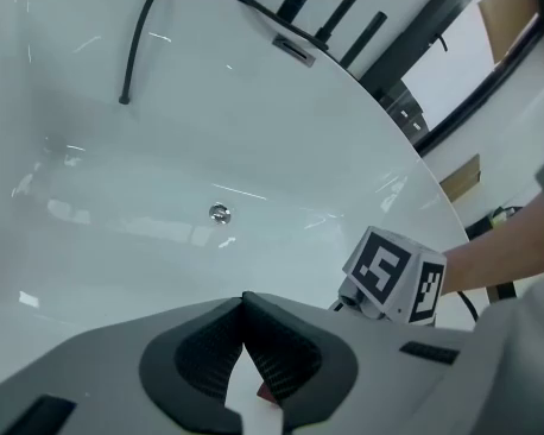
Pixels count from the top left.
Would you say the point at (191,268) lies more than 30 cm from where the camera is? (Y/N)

Y

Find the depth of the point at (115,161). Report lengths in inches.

Approx. 13.3 in

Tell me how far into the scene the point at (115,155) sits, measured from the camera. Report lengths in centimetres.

Approx. 33.7 cm

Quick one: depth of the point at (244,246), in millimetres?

Approx. 486 mm

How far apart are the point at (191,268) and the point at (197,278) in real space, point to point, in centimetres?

Approx. 2.8 cm

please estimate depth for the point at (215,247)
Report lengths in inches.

Approx. 17.1 in

